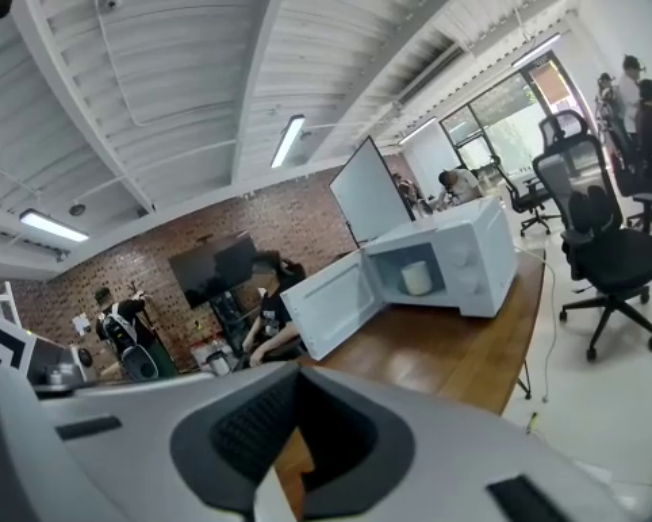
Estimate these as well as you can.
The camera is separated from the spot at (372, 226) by 7 feet.
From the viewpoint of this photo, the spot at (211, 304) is 8 feet away.
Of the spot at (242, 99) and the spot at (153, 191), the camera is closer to the spot at (242, 99).
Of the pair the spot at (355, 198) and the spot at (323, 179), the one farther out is the spot at (323, 179).
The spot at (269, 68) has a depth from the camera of 5 feet.
